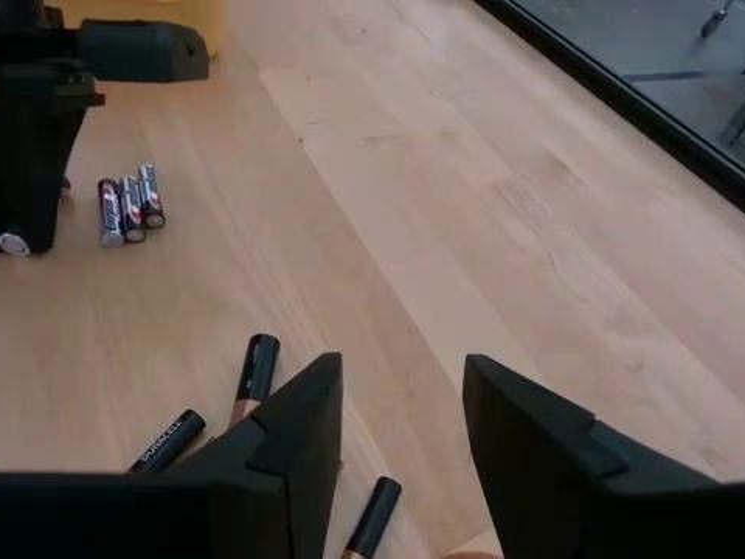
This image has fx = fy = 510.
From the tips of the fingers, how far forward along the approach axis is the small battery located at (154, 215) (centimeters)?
15.9 cm
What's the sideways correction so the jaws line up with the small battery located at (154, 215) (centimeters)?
left by 11.6 cm
